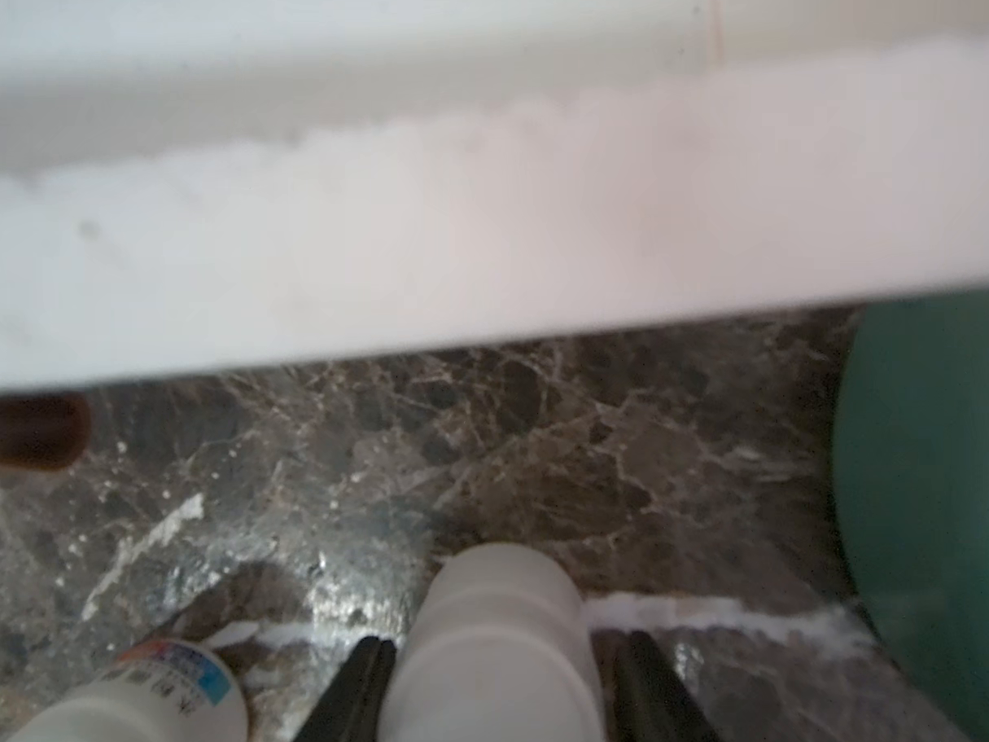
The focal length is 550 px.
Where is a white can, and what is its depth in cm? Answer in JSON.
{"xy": [493, 709], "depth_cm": 7.5}
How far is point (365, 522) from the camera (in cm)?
11.3
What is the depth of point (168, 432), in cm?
11.6
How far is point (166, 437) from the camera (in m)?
0.12
